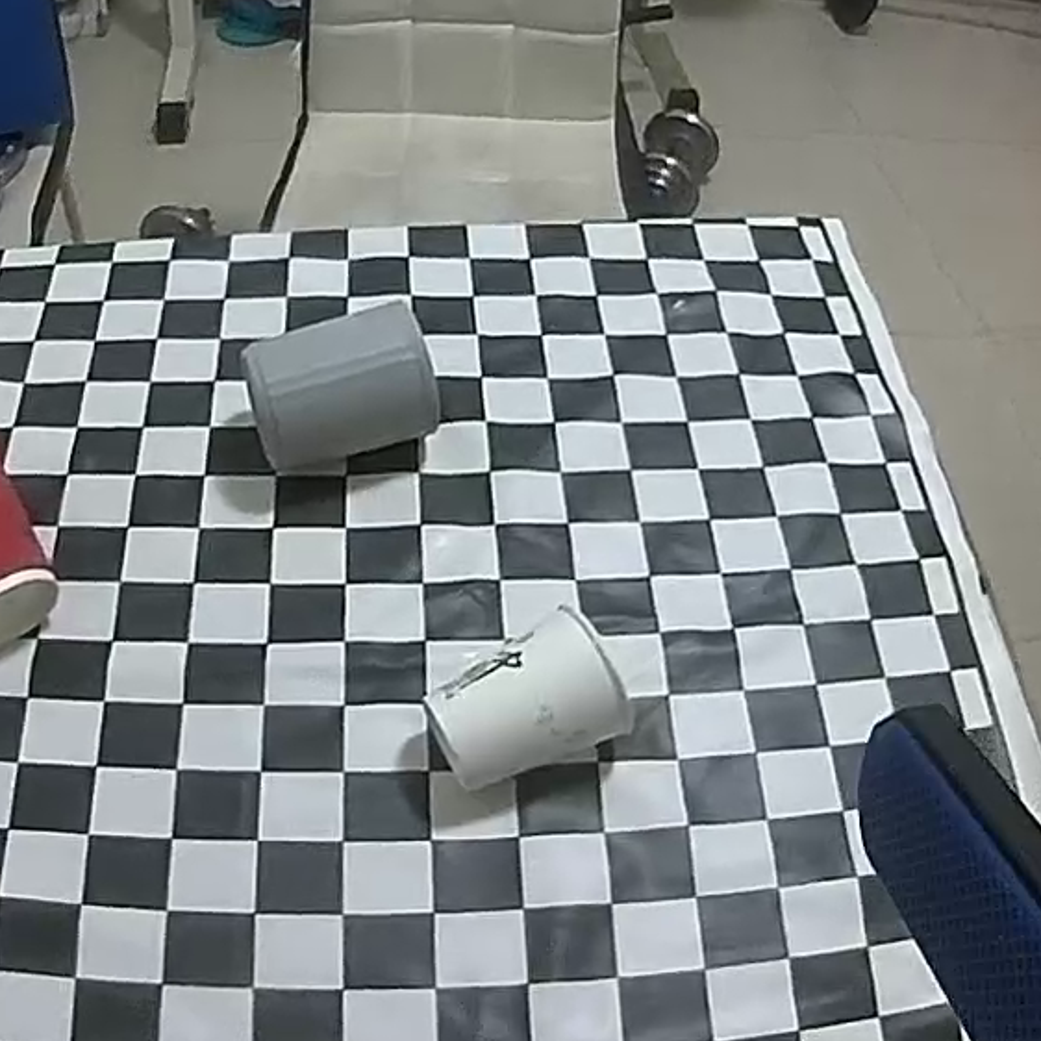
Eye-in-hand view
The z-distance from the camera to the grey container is 664 millimeters.
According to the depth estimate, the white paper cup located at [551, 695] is 540 millimeters from the camera.
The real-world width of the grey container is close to 108 millimeters.
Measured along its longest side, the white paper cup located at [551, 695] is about 95 millimeters.
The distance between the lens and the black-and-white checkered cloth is 491 millimeters.
